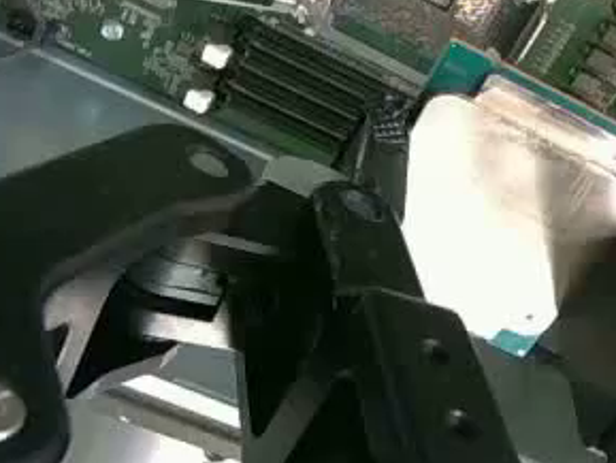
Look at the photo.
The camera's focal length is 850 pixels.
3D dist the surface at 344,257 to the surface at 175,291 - 2.1 cm.
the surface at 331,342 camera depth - 9.4 cm.
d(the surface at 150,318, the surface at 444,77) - 6.2 cm.
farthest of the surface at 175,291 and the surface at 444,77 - The surface at 444,77.
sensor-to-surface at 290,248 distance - 10.9 cm.
